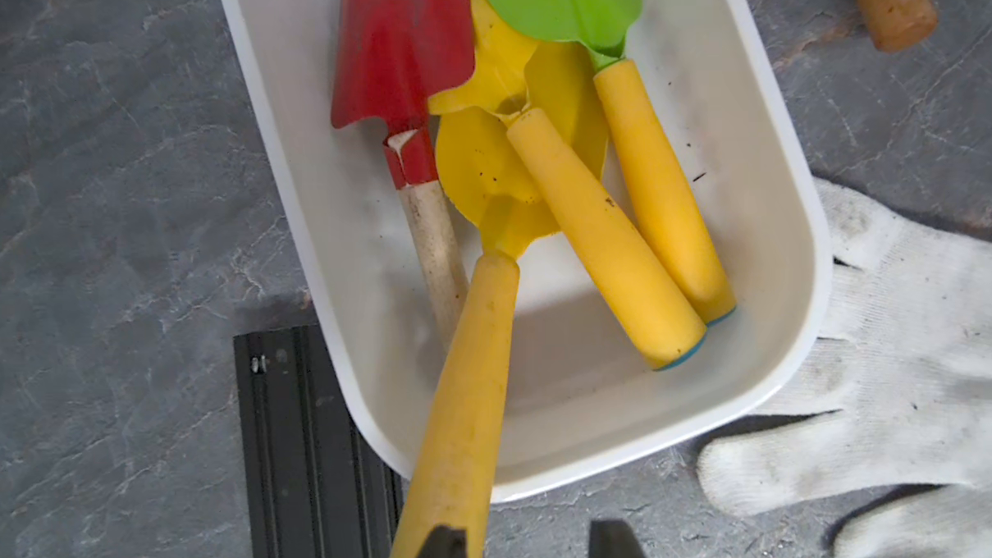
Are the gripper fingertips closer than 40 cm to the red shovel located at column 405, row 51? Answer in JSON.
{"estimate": true}
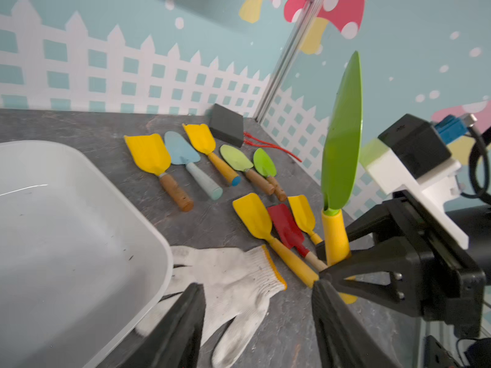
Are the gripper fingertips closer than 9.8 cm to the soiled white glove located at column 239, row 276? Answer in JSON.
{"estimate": false}
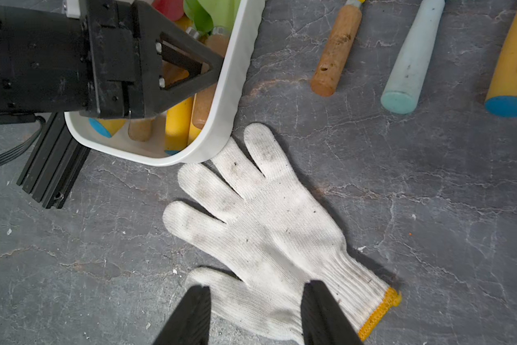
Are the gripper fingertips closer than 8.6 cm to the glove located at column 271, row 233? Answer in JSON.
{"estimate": false}
